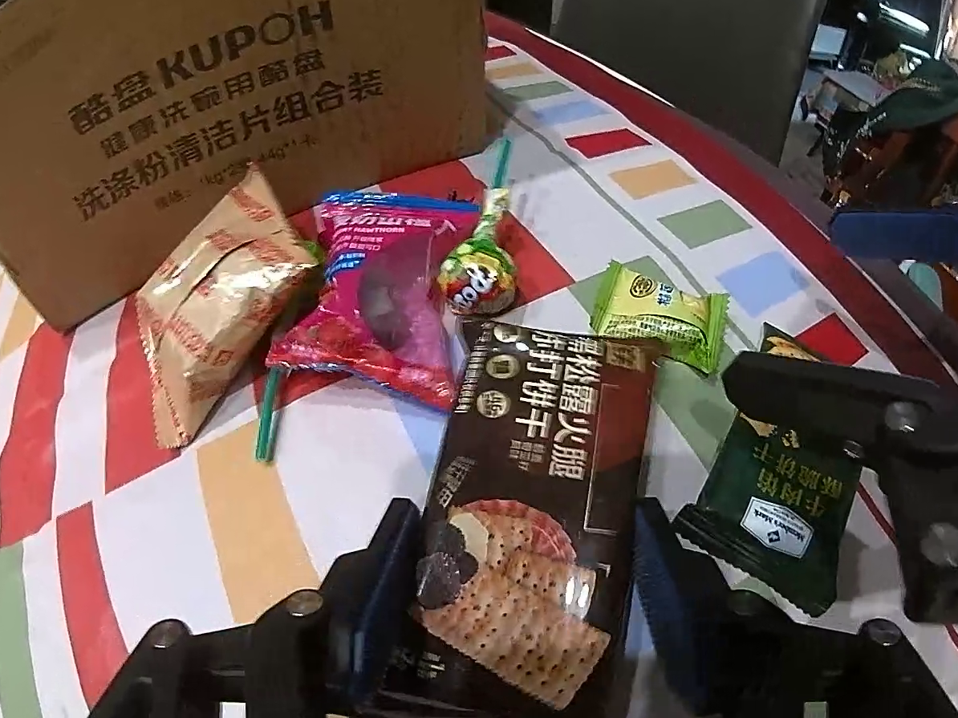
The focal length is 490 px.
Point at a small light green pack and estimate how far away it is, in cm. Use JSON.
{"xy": [633, 305], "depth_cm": 15.3}
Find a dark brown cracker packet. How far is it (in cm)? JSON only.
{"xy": [504, 667], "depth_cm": 9.4}
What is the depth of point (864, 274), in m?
0.187
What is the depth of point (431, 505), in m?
0.114
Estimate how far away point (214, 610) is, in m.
0.108
